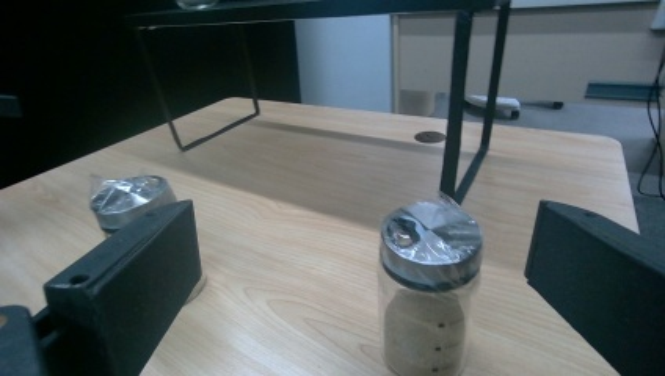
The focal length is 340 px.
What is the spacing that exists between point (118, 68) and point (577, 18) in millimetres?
1726

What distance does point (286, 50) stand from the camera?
191.2 centimetres

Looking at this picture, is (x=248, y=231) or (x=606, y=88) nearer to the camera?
(x=248, y=231)

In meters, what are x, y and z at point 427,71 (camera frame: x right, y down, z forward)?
(0.481, -0.595, 1.706)

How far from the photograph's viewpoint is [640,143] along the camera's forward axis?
68.16 inches

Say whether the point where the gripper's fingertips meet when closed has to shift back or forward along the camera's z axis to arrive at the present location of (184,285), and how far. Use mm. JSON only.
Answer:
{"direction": "back", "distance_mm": 28}

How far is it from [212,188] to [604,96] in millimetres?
1559

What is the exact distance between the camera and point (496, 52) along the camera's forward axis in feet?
1.475

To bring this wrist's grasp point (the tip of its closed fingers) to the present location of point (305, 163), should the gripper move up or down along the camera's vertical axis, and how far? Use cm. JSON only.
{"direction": "up", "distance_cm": 5.2}

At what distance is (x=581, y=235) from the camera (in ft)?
0.247

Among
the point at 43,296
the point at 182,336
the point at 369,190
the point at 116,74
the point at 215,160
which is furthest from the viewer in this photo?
the point at 116,74

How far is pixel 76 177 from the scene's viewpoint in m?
0.597

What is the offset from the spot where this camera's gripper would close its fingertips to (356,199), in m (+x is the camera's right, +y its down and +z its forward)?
(0.025, 0.005, 0.352)

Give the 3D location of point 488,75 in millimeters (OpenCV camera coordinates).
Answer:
(721, -523, 1557)

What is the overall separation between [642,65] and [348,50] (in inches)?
48.89

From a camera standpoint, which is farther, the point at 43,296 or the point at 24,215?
the point at 24,215

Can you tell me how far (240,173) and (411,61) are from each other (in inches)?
56.39

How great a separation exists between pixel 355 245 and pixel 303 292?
84mm

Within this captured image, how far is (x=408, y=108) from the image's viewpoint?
200.1 centimetres

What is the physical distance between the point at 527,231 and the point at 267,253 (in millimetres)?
292

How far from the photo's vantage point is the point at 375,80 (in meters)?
1.852

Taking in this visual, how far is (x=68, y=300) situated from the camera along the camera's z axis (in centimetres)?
5.7

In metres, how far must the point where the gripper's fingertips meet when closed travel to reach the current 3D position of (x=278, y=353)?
0.215

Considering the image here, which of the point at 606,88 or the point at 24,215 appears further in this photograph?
the point at 606,88

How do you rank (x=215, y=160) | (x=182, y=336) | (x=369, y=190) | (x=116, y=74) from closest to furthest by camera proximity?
(x=182, y=336) → (x=369, y=190) → (x=215, y=160) → (x=116, y=74)

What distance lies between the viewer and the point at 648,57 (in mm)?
1215

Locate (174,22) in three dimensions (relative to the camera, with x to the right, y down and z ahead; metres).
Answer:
(-0.212, -0.226, 0.458)
